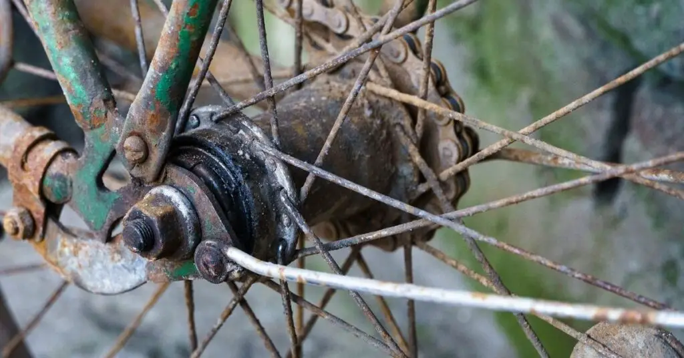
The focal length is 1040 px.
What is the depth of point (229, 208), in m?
0.297
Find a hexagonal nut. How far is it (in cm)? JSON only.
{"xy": [162, 224], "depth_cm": 28.7}
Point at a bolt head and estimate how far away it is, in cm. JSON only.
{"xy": [211, 262], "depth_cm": 29.1}
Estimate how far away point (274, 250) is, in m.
0.309
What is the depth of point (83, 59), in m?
0.312
